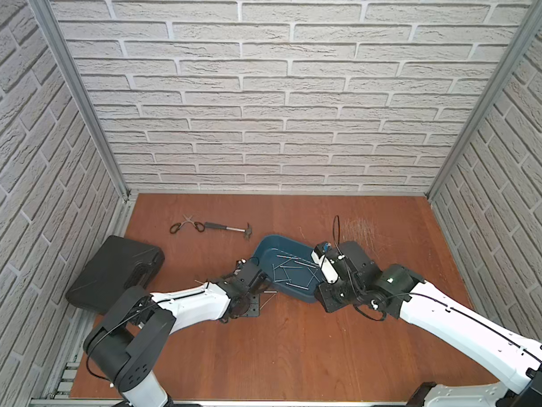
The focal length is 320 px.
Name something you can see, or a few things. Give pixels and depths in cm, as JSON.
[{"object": "black-handled scissors", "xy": [175, 228], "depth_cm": 112.0}, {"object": "teal plastic storage box", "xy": [292, 267], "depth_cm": 102.2}, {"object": "black plastic tool case", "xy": [119, 263], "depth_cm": 96.5}, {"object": "small black-handled hammer", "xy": [247, 231], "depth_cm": 110.3}]
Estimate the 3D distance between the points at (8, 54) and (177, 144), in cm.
50.1
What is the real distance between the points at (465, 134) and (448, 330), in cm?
80.4
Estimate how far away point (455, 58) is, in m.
0.885
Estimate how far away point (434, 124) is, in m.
1.045
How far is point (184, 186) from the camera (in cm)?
125.9
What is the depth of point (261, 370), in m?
0.834
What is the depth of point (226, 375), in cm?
82.7
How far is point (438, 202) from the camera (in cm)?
124.4
